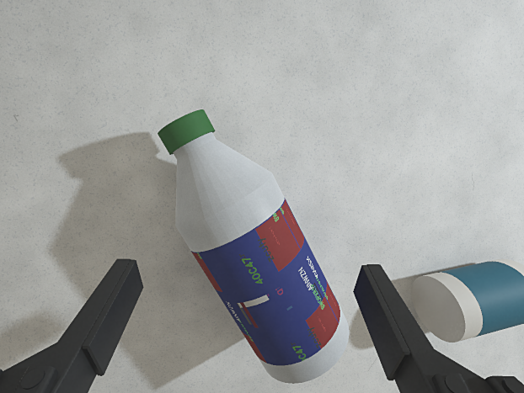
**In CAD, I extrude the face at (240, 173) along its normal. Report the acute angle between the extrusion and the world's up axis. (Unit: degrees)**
44 deg

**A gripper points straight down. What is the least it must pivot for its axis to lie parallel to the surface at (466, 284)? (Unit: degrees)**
28 deg

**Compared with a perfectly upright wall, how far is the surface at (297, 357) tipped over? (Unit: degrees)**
76 deg

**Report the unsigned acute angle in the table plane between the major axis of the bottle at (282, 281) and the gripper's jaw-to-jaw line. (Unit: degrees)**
60 deg

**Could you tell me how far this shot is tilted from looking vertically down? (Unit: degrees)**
14 deg

